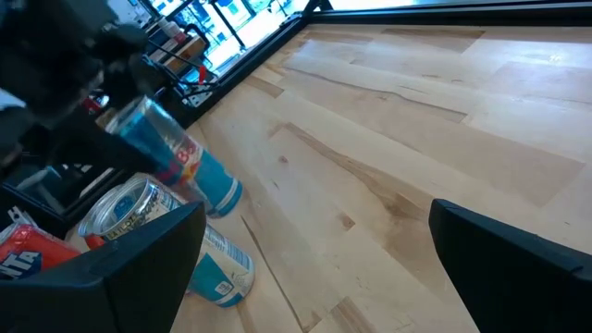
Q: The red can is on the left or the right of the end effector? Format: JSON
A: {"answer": "left"}
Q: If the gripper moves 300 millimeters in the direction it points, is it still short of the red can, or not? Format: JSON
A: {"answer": false}
